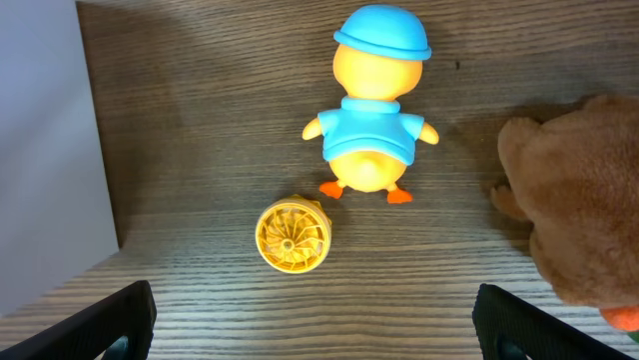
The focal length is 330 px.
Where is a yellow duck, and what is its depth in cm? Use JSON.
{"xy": [371, 130], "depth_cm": 17.7}
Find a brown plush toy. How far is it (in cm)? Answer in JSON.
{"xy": [578, 200], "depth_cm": 14.9}
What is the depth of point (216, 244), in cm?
25.1
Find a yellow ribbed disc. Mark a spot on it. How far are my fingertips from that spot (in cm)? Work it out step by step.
Where the fingertips would meet: pixel (315, 298), depth ≈ 9.5 cm
Yellow ribbed disc: pixel (293, 237), depth ≈ 21.6 cm
Ahead = object depth - fingertip depth = 21.6 - 9.5 = 12.1 cm
Right of the fingertips ≈ -1.5 cm
Down from the fingertips ≈ 0.4 cm
Distance = √(ahead² + right² + down²) = √(12.1² + (-1.5)² + 0.4²) = 12.2 cm
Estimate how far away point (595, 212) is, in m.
0.14
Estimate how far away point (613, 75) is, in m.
0.20
